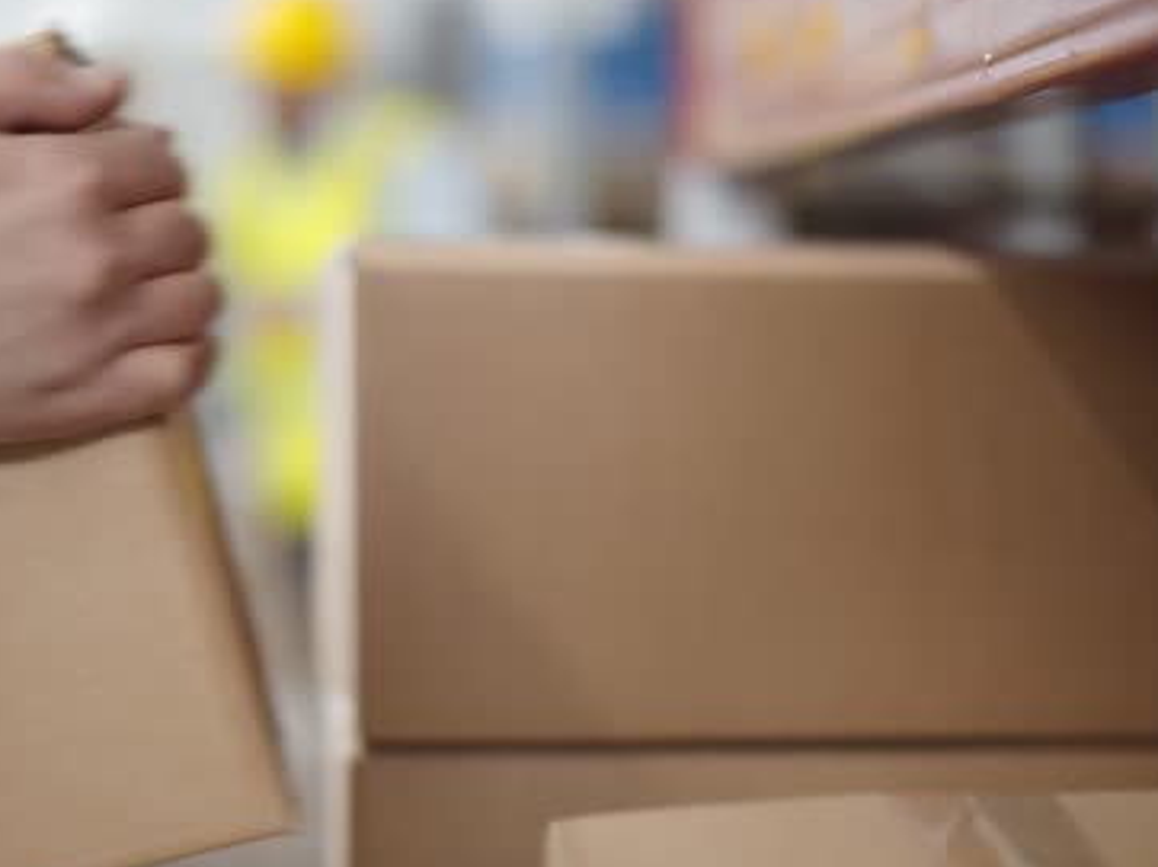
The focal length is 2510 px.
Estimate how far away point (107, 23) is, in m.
4.751
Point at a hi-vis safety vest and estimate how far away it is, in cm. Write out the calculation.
Position in the image: (286, 270)
Endpoints: (263, 510), (363, 110)
Apparent span = sqrt((363 - 263)^2 + (510 - 110)^2) = 412 px
Real span ≈ 80.7 cm
Distance = focal length * real span / apparent span = 2510 * 80.7 / 412 = 491.6 cm
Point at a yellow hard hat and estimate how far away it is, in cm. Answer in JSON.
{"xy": [299, 36], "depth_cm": 482.6}
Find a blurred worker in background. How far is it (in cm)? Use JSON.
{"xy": [311, 222], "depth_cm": 489.8}
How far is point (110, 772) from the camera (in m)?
2.198
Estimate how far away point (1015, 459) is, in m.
2.473
